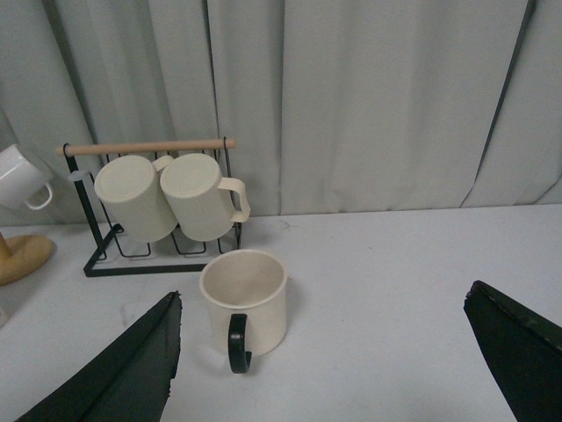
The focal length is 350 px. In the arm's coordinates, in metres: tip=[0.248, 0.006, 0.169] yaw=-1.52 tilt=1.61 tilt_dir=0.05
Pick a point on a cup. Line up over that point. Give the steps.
Cup: at (242, 281)
Where the gripper would land: below the picture
Gap right in the picture ≈ -0.064 m
Gap up in the picture ≈ 0.272 m
Picture right, in the arm's axes = (cos(yaw), sin(yaw)) = (cos(-1.52), sin(-1.52)) = (0.051, -0.999)
Picture up, in the arm's axes = (-sin(yaw), cos(yaw)) = (0.999, 0.051)
Move = gap right · picture right + gap up · picture up = -0.064 · (0.051, -0.999) + 0.272 · (0.999, 0.051) = (0.268, 0.078) m
Goal = tip + move = (0.248, 0.006) + (0.268, 0.078) = (0.516, 0.084) m
Distance to move = √(0.268² + 0.078²) = 0.279 m
Lined up to begin with (within 0.02 m)? 0.279 ≥ 0.02, so no
